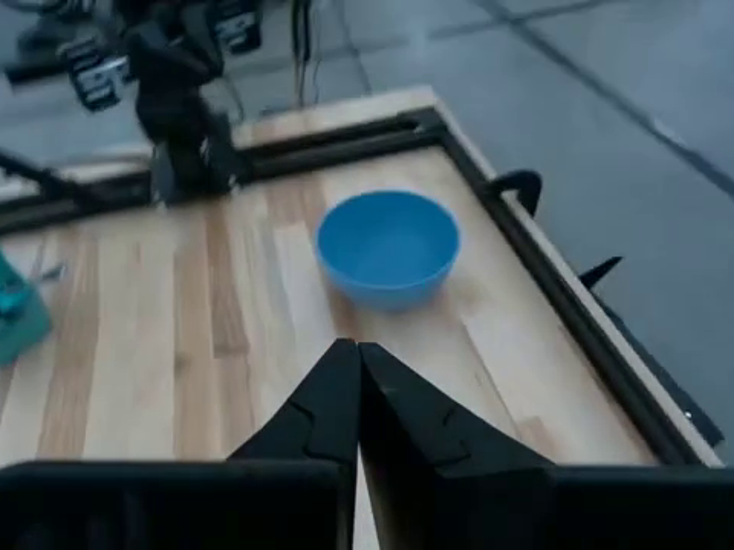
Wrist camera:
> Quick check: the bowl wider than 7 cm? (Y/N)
Y
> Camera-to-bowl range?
Roughly 59.2 cm from the viewpoint.
